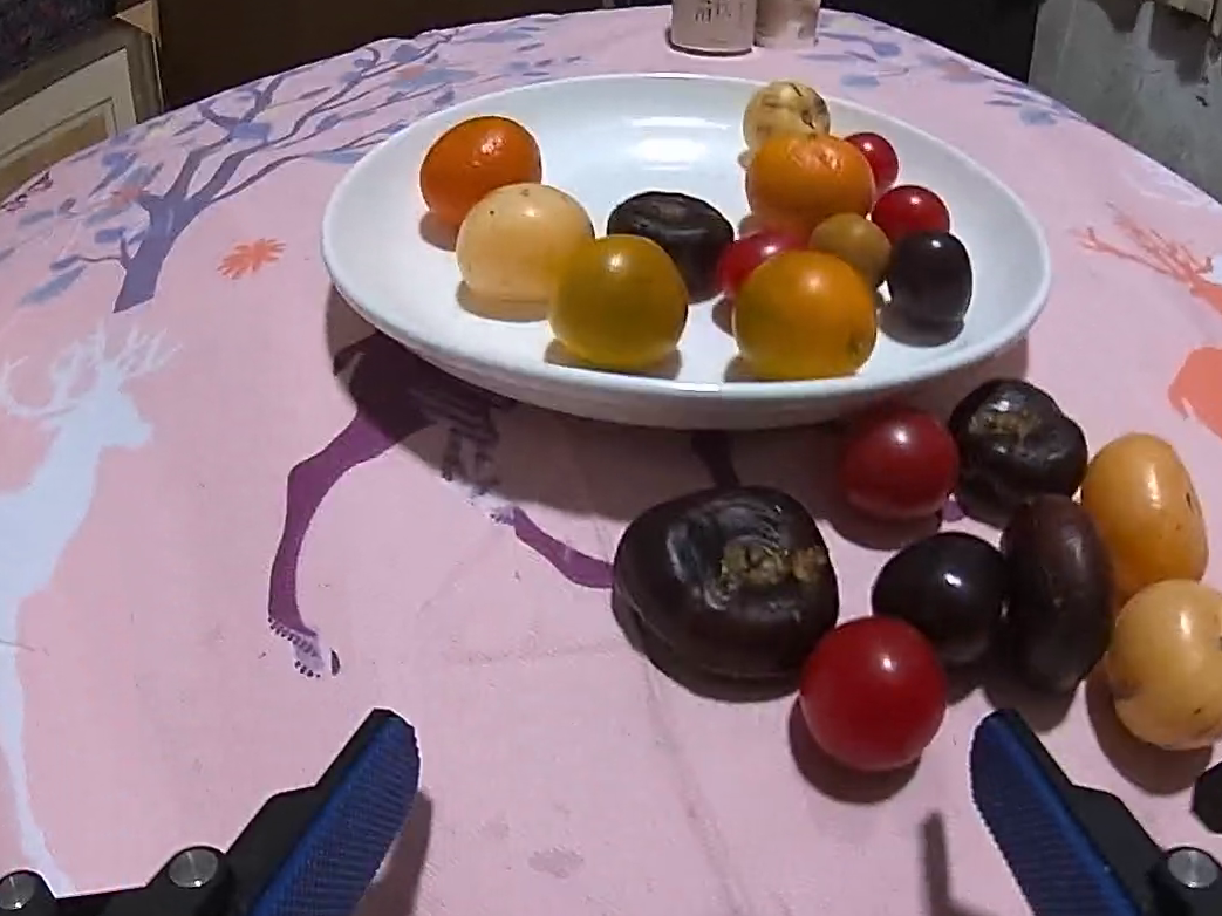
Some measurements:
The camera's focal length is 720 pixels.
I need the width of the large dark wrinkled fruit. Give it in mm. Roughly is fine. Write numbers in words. Forty-six millimetres.
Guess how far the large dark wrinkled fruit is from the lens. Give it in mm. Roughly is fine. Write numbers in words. One hundred forty-one millimetres.
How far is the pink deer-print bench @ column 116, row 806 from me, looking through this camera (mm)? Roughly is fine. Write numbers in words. One hundred eleven millimetres.
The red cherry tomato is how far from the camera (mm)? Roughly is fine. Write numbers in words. One hundred twenty-two millimetres.
